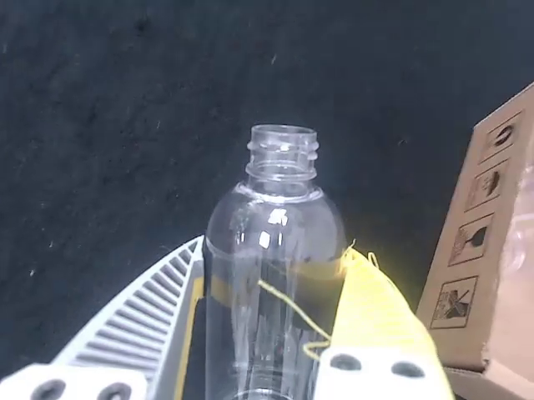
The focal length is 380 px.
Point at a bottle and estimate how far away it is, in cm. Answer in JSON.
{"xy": [275, 232], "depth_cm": 10.8}
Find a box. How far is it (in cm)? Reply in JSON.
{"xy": [476, 310], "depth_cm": 14.5}
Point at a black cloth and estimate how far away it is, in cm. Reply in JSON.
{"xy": [132, 99], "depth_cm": 18.9}
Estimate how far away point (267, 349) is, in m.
0.11
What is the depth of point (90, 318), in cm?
15.2
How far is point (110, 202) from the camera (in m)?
0.17
